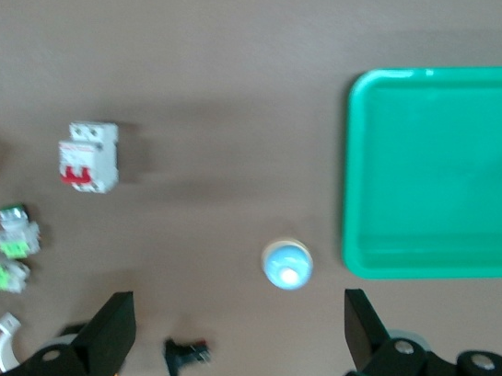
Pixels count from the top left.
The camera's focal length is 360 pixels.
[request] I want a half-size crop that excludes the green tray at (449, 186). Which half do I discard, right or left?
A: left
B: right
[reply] B: right
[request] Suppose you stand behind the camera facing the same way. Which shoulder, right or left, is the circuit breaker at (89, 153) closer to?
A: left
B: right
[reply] A: left
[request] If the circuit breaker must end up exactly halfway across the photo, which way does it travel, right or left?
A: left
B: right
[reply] B: right
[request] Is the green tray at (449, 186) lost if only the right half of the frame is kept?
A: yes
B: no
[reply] B: no
